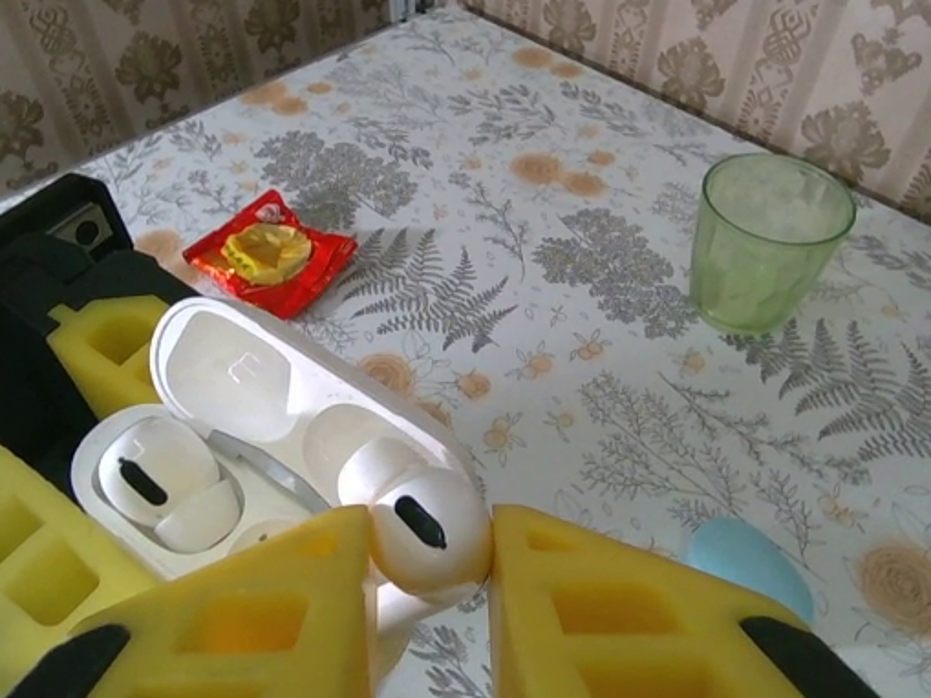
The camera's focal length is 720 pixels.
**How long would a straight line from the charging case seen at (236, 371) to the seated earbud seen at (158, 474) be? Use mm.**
About 20 mm, straight-line.

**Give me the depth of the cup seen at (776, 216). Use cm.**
Looks like 43.4 cm.

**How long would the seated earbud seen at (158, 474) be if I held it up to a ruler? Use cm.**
2.1 cm end to end.

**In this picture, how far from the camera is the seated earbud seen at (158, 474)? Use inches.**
Somewhere near 4.1 in.

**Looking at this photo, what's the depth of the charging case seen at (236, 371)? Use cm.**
About 11.5 cm.

